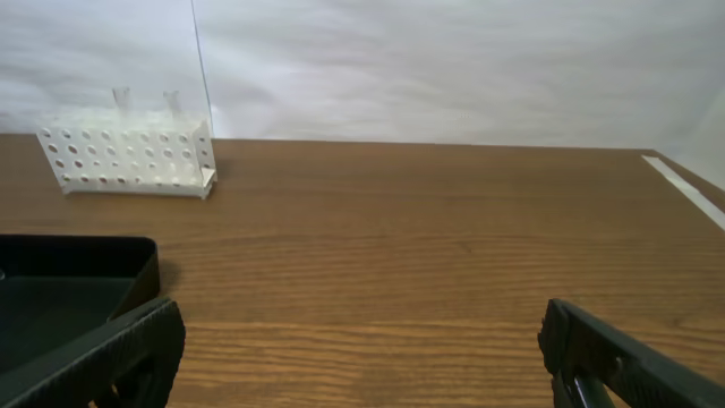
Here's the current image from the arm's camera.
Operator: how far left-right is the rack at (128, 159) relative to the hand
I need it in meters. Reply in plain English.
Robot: The lateral move that lines the hand up with the rack at (128, 159) is 0.297 metres left.
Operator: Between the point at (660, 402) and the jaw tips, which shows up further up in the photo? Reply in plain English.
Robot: The jaw tips are further up in the photo.
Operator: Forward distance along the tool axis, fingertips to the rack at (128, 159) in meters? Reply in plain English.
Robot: The approach depth from the fingertips to the rack at (128, 159) is about 0.308 metres.
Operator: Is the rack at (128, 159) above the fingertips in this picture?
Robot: Yes.
